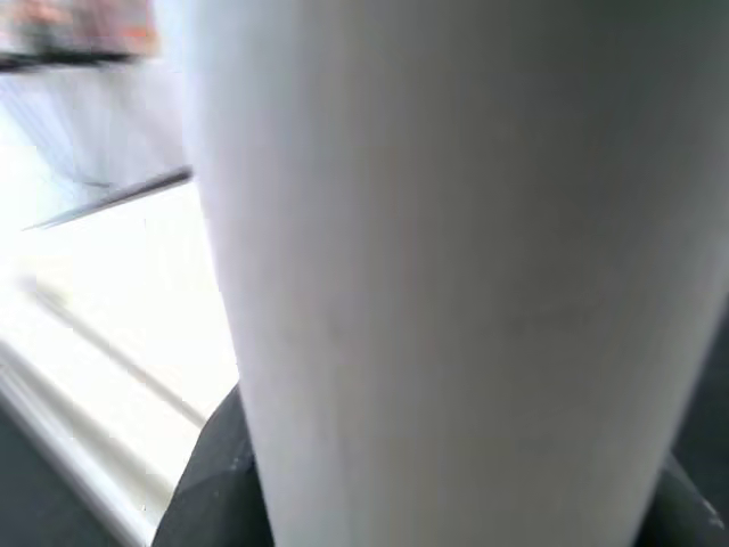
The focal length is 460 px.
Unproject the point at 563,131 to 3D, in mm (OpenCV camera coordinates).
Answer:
(16, -11, 38)

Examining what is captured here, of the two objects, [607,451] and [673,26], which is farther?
[607,451]

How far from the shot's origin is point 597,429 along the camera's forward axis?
0.055 meters

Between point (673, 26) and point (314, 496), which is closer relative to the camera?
point (673, 26)

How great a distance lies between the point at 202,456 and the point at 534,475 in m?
0.045

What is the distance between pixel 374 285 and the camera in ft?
0.145

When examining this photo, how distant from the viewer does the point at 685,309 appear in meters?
0.051

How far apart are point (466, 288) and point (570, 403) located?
0.020 metres

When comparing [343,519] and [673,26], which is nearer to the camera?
[673,26]

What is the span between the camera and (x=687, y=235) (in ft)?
0.152

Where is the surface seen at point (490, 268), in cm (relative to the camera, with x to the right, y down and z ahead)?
(1.2, 0.0, 4.3)

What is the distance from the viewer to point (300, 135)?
0.041 meters

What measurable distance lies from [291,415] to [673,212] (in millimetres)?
46

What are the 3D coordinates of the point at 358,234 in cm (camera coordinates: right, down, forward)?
(-0.1, -0.3, 4.2)

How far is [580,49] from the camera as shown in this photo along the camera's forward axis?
0.117 feet

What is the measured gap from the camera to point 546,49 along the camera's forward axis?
1.41 inches

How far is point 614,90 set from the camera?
0.038 meters

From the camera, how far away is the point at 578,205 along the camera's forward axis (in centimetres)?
4.1

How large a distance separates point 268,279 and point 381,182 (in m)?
0.018

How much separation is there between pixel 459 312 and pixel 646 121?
0.076 feet
